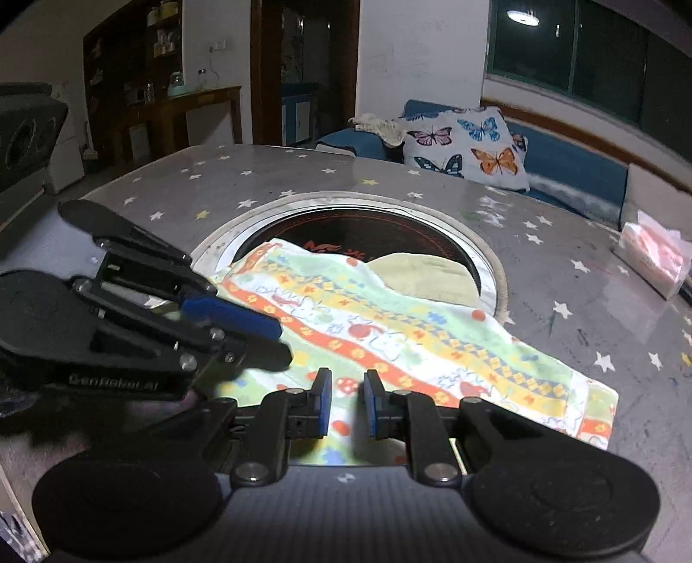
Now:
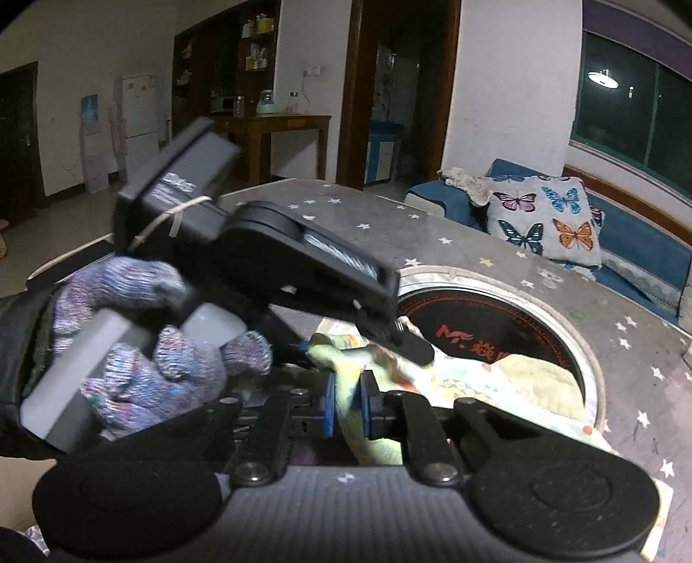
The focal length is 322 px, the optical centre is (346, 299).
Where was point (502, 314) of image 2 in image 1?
[382, 223]
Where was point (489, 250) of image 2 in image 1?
[377, 173]
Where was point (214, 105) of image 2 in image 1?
[129, 98]
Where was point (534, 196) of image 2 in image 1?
[450, 129]
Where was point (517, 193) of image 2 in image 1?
[431, 129]
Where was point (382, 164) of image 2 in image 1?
[300, 125]
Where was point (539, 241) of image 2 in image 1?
[459, 172]
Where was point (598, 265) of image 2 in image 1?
[525, 188]
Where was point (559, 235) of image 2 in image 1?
[480, 163]
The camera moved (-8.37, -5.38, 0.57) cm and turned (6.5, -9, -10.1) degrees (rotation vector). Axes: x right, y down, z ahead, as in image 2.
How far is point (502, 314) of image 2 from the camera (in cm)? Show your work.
In image 1: (382, 223)
Lens distortion: too large to triangulate
Estimated depth ≈ 37.0 cm
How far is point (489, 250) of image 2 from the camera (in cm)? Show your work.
In image 1: (377, 173)
Lens distortion: too large to triangulate
Estimated depth ≈ 52.1 cm
